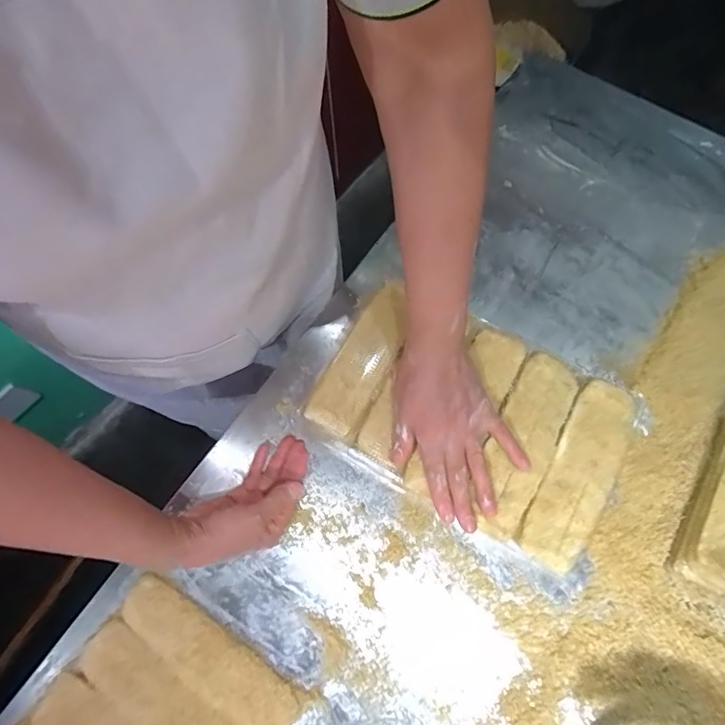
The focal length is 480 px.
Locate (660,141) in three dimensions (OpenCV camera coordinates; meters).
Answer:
(0.425, -0.316, 0.683)

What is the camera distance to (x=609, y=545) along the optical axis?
510 mm

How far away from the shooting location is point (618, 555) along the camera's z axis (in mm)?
506

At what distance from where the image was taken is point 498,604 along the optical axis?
0.499 meters

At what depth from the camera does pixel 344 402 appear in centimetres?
50.7

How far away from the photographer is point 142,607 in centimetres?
50.0

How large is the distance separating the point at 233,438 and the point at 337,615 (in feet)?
0.741

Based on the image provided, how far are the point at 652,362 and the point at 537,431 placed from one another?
0.201 metres

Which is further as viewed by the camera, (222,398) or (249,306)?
(222,398)

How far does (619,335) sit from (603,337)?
18mm

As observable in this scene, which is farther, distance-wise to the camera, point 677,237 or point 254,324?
point 677,237

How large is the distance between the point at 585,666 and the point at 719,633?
0.141 m

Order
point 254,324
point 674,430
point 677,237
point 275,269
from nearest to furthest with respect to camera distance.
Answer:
point 275,269 → point 254,324 → point 674,430 → point 677,237

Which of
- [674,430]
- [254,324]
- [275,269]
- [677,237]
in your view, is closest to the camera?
[275,269]

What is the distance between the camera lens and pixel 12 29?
6.55 inches

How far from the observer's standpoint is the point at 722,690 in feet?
1.515

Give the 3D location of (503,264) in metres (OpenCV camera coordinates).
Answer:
(0.183, -0.127, 0.619)

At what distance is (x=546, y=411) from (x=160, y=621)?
0.452 metres

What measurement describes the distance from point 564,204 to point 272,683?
0.682 m

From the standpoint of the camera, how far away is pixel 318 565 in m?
0.519

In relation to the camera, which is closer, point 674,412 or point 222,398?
point 674,412

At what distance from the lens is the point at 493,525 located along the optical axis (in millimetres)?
454

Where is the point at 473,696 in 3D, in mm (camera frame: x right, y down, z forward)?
(111, 333, 476)
